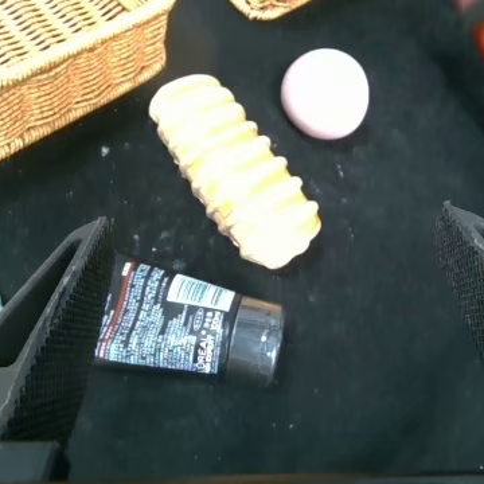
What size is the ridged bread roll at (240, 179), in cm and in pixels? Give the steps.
Physical span ≈ 14.3 cm
Edges: (166, 85), (298, 253)
Span in pixels = √((298 − 166)² + (253 − 85)²) = 214 px
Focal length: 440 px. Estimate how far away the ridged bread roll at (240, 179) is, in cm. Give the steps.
Depth = focal length × physical span ÷ span in pixels = 440 × 14.3 ÷ 214 = 29.4 cm
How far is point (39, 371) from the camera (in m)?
0.07
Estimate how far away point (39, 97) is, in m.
0.26
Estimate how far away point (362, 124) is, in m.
0.36
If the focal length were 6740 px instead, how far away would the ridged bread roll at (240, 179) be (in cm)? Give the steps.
Depth = focal length × physical span ÷ span in pixels = 6740 × 14.3 ÷ 214 = 450.4 cm
